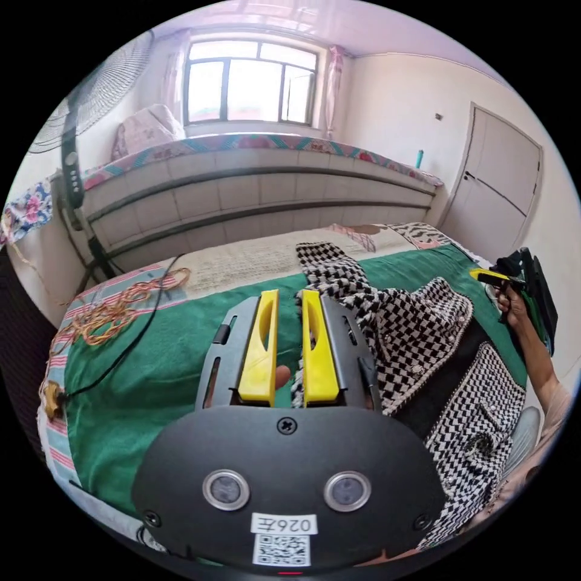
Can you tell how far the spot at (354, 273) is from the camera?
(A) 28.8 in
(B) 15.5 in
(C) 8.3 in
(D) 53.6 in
B

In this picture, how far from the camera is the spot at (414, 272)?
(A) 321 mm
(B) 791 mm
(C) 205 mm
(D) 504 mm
D

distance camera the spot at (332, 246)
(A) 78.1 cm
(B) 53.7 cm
B

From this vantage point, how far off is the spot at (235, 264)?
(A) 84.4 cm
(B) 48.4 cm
B

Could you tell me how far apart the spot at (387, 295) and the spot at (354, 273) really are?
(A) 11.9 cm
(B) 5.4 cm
A

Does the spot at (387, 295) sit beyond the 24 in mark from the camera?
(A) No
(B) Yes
A

